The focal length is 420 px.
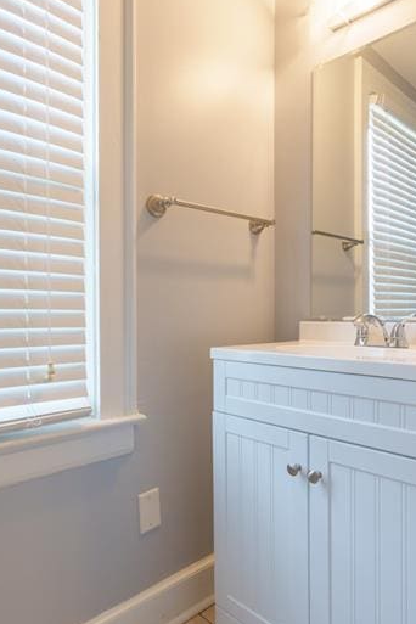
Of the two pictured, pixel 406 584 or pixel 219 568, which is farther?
pixel 219 568

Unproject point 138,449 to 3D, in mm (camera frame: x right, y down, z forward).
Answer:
(-196, 380, 1150)

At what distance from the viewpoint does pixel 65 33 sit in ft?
3.23

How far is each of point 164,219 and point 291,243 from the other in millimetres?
529

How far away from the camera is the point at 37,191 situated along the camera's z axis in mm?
938

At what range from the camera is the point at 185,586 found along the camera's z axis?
1250 millimetres

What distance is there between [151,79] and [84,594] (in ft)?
4.49

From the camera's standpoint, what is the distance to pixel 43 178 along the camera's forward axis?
0.95m

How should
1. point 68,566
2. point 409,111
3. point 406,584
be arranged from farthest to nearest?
point 409,111 > point 68,566 > point 406,584

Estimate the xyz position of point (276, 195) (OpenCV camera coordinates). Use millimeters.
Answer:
(247, -428, 1579)

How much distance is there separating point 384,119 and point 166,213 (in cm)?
72

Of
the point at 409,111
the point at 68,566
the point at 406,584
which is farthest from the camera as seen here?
the point at 409,111

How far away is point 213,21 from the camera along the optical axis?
1348 millimetres

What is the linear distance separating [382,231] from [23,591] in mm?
1340

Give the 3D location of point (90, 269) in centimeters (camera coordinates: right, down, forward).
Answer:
(-30, -11, 104)

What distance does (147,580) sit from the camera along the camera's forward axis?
1.17m

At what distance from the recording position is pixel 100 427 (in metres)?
1.01

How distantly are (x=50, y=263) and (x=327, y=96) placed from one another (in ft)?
3.56

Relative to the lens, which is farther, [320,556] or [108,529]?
[108,529]

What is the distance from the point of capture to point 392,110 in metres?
1.29

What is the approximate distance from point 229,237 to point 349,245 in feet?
1.25

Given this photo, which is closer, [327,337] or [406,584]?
[406,584]

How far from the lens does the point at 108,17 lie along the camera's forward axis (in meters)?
1.05
